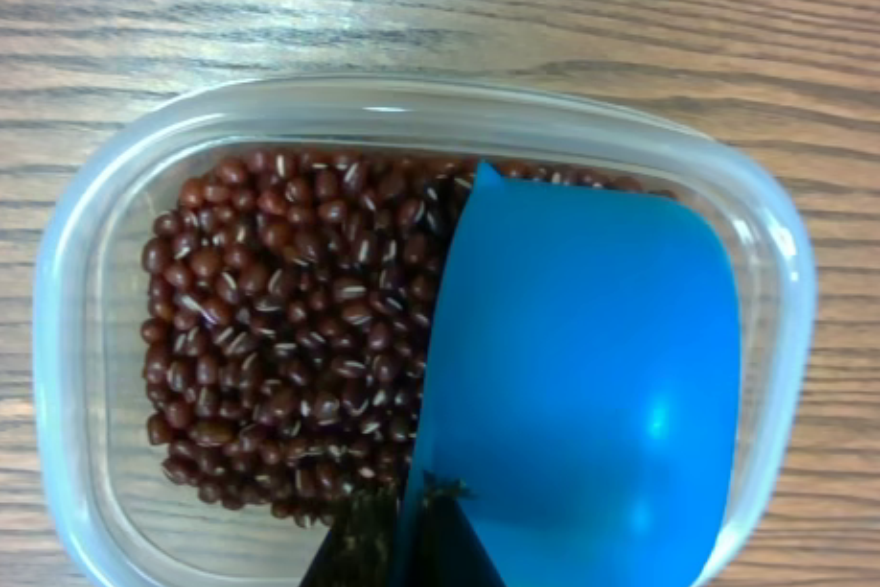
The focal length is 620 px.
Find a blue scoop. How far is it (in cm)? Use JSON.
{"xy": [579, 419], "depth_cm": 9.2}
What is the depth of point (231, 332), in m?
0.140
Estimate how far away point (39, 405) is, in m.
0.114
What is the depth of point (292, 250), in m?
0.139
